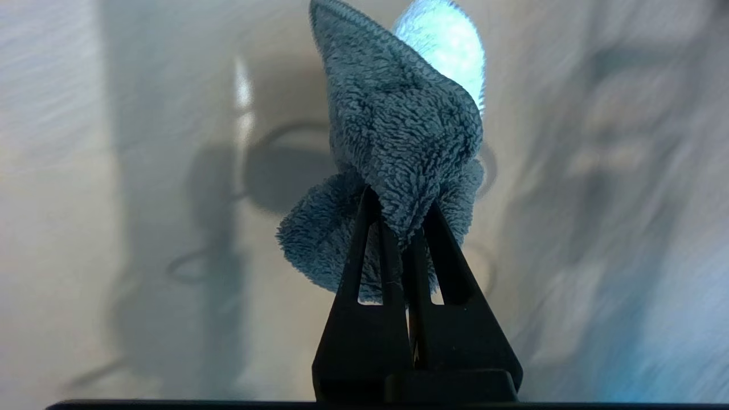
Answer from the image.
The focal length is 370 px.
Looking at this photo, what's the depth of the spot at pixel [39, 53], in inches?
9.7
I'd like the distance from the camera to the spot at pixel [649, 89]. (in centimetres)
28.5
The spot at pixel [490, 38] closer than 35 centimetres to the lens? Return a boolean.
True
